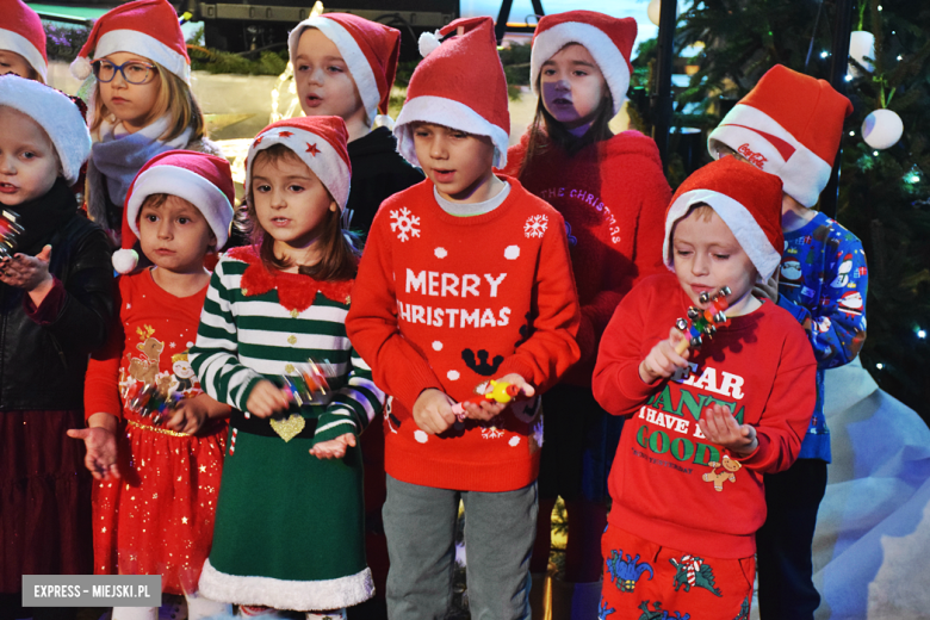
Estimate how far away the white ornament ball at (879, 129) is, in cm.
334.4
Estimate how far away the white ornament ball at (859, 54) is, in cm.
378.9
